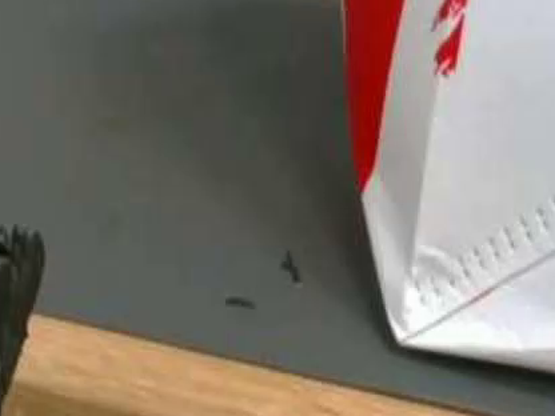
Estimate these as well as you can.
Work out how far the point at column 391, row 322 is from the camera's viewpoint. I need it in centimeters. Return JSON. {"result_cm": 25.5}
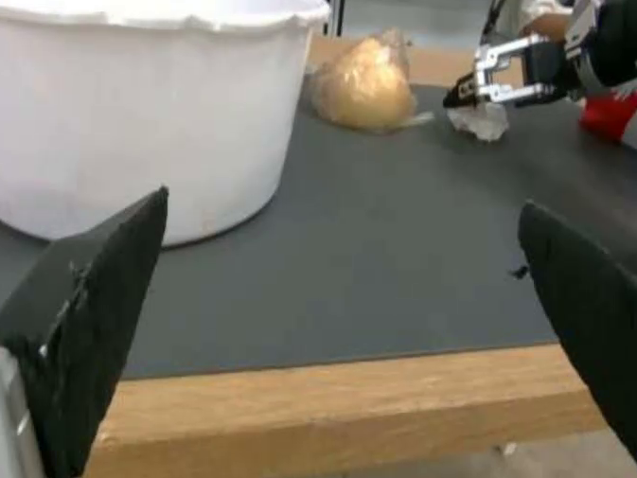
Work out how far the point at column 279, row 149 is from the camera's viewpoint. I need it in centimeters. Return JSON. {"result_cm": 29.2}
